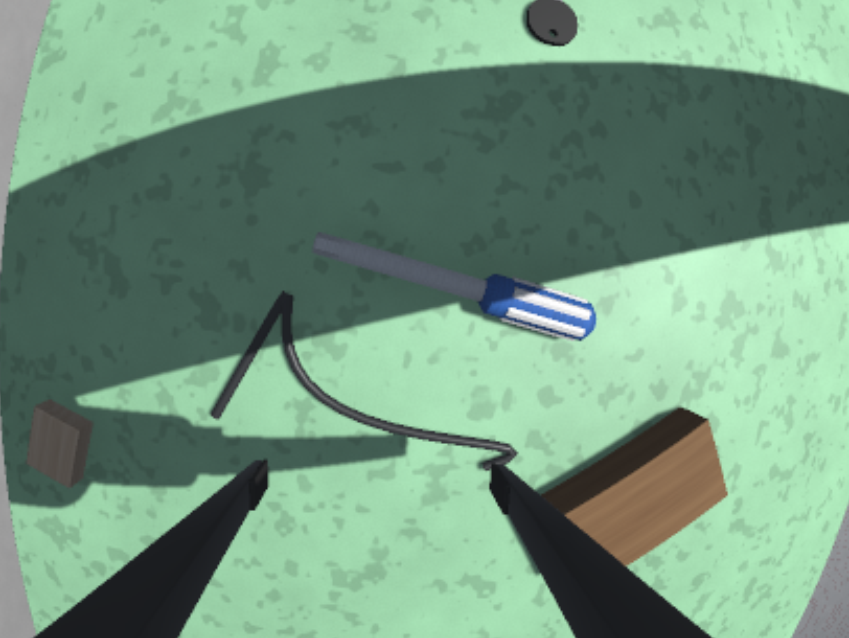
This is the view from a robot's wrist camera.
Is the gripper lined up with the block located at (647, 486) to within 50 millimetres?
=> No.
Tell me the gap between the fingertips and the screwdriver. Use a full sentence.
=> The distance from the fingertips to the screwdriver is 76 millimetres.
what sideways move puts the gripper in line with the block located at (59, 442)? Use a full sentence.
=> The arm's lateral step to align the jaws with the block located at (59, 442) is 137 millimetres to the left.
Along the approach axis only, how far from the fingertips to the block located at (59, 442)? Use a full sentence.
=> The gripper's remaining advance to be level with the block located at (59, 442) is 26 millimetres.
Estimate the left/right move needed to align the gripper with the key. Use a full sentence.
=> The side-to-side move that centers the gripper on the key is 74 millimetres to the right.
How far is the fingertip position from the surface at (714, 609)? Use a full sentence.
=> The straight-line distance between the gripper tips and the surface at (714, 609) is 240 millimetres.
